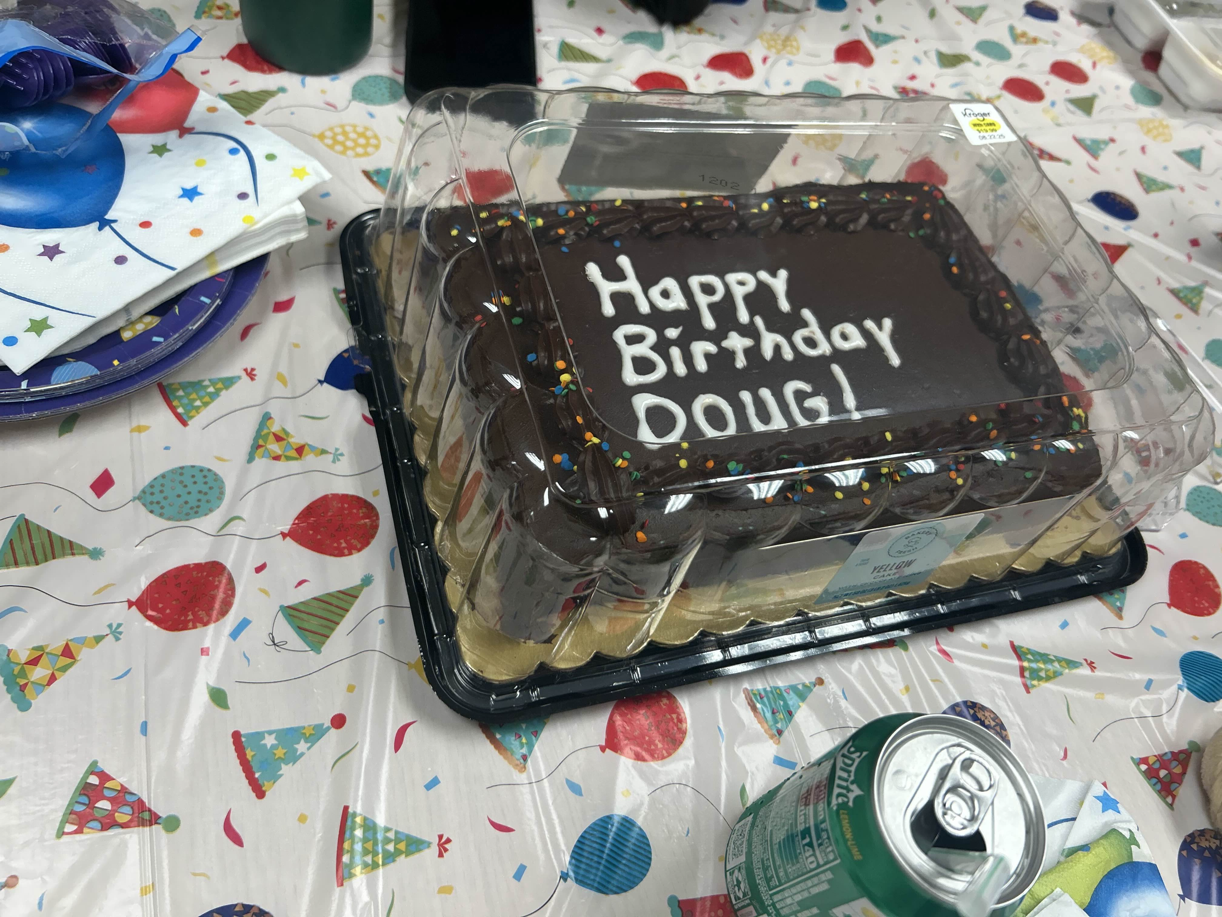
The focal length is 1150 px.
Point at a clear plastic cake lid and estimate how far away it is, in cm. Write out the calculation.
Position in the image: (765, 284)
Edges: (380, 229), (1174, 357)
Apparent span = √((1174 − 380)² + (357 − 229)²) = 804 px
Real span ≈ 35.9 cm
Distance = focal length × real span ÷ apparent span = 1150 × 35.9 ÷ 804 = 51.3 cm
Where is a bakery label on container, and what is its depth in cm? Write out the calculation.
Position in the image: (897, 558)
Edges: (816, 599), (983, 517)
Apparent span = √((983 − 816)² + (599 − 517)²) = 186 px
Real span ≈ 7.9 cm
Distance = focal length × real span ÷ apparent span = 1150 × 7.9 ÷ 186 = 48.8 cm
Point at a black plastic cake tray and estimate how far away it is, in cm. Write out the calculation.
Position in the image: (652, 657)
Edges: (395, 510), (1128, 583)
Apparent span = √((1128 − 395)² + (583 − 510)²) = 737 px
Real span ≈ 32.2 cm
Distance = focal length × real span ÷ apparent span = 1150 × 32.2 ÷ 737 = 50.2 cm
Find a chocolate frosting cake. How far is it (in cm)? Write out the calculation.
Position in the image: (730, 383)
Edges: (417, 407), (1052, 358)
Apparent span = √((1052 − 417)² + (407 − 358)²) = 637 px
Real span ≈ 26.5 cm
Distance = focal length × real span ÷ apparent span = 1150 × 26.5 ÷ 637 = 47.8 cm
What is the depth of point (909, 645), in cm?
51.9
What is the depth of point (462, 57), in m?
0.65
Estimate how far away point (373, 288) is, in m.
0.57
